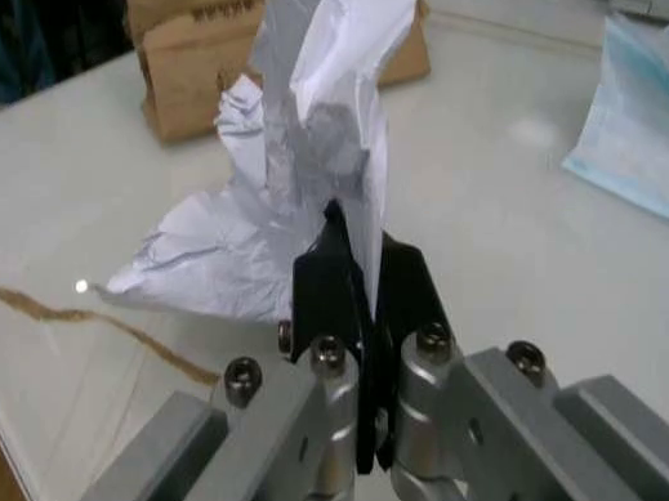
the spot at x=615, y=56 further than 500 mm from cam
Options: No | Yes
No
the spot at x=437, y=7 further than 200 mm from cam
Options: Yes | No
Yes
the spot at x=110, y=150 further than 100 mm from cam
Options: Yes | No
Yes
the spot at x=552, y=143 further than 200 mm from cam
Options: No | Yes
Yes
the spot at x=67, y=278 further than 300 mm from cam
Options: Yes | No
No
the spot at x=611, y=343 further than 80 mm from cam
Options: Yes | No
Yes
